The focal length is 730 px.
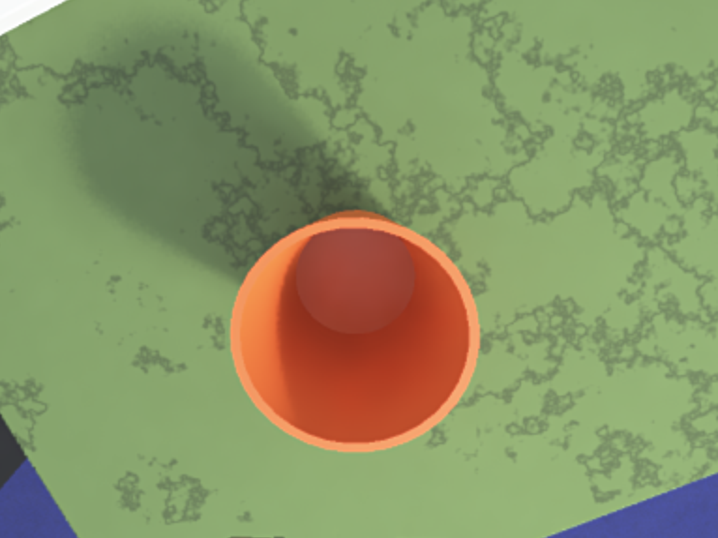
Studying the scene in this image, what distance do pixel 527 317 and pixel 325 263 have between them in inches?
3.50

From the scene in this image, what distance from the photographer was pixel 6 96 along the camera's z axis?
11.39 inches

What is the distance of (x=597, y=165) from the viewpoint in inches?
11.70

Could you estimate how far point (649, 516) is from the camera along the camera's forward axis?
1.38 metres

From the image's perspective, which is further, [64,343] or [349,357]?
[64,343]

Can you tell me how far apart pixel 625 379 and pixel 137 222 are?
0.716 feet

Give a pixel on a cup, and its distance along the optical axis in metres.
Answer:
[355,332], 0.311 metres

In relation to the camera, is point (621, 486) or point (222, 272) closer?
point (222, 272)

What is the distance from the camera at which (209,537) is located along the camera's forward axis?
0.34 metres

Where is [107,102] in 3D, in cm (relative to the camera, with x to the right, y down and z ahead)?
(-10.1, -6.7, 29.0)

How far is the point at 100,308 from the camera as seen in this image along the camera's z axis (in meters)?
0.31

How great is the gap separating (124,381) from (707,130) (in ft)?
0.87

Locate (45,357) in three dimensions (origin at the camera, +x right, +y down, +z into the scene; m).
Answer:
(-0.138, 0.039, 0.318)

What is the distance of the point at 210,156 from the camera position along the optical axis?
0.30m

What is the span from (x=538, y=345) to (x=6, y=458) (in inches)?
28.66

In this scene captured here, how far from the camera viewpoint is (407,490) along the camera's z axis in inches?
13.20

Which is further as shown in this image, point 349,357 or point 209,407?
point 209,407

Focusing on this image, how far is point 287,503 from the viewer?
0.34m
